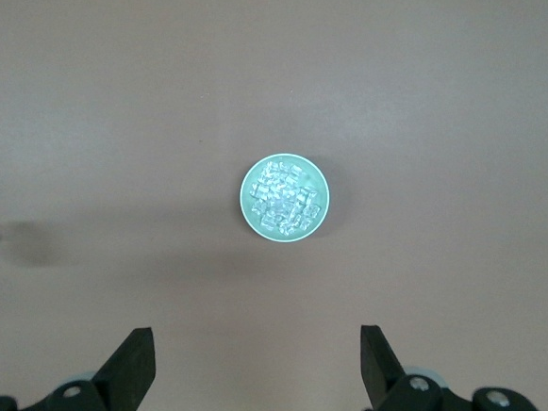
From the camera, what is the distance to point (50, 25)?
23.13 inches

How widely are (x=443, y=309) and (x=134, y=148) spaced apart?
587 mm

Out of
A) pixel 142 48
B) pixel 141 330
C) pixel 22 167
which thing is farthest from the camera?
pixel 22 167

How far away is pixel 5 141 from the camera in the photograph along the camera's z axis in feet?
2.030

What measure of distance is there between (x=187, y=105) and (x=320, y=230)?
0.299 m

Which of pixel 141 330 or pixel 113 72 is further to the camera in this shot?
pixel 113 72

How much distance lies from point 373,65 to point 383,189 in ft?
0.643

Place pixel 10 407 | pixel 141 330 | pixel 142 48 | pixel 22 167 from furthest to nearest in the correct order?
pixel 22 167
pixel 142 48
pixel 141 330
pixel 10 407

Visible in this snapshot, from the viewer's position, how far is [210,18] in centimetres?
57.1

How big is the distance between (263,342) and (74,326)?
34.1cm

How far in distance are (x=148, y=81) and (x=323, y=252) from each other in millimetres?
400

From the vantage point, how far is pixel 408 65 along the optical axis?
0.563 meters

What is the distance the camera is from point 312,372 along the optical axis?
0.643 m

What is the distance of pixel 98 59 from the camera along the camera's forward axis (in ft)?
1.937

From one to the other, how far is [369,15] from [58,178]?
57.5 centimetres

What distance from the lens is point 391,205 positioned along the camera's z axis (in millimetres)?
594

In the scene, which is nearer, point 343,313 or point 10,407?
point 10,407

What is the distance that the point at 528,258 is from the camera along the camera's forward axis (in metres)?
0.593

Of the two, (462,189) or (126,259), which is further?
(126,259)

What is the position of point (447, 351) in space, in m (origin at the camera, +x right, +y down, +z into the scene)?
(0.300, 0.252, 0.623)

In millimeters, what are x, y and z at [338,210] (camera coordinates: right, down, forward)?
(106, 9, 601)

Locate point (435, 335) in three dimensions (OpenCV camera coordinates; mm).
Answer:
(277, 223, 620)

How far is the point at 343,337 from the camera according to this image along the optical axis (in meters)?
0.630
